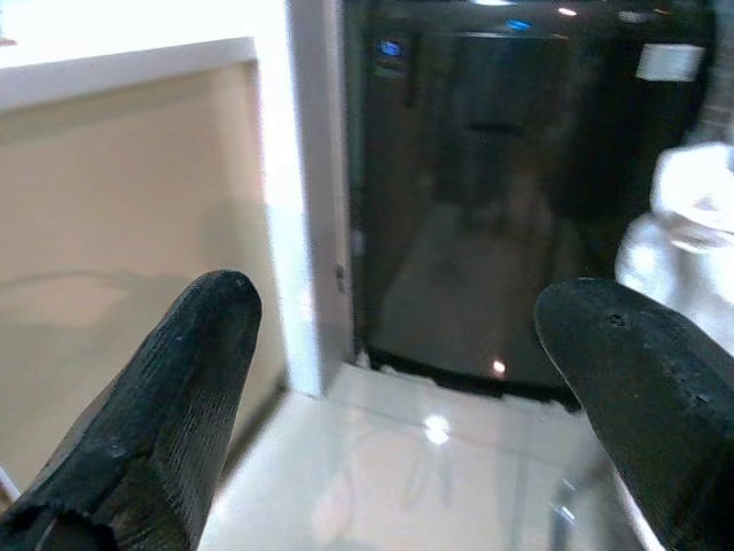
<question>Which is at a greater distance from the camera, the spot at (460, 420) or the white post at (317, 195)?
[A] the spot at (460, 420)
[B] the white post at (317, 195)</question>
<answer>[A] the spot at (460, 420)</answer>
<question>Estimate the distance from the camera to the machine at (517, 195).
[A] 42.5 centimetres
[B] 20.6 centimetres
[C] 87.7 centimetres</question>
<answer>[C] 87.7 centimetres</answer>
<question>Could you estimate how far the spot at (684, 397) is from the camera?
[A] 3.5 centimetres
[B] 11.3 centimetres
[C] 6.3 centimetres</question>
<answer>[C] 6.3 centimetres</answer>
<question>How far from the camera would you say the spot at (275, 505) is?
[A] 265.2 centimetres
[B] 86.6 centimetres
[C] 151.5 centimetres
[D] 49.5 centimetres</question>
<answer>[B] 86.6 centimetres</answer>
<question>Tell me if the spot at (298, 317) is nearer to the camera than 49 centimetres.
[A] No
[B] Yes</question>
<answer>[A] No</answer>
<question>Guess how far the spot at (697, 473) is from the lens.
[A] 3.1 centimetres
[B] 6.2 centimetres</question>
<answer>[B] 6.2 centimetres</answer>
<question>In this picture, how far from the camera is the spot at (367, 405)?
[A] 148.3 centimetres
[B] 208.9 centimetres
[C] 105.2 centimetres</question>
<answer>[C] 105.2 centimetres</answer>
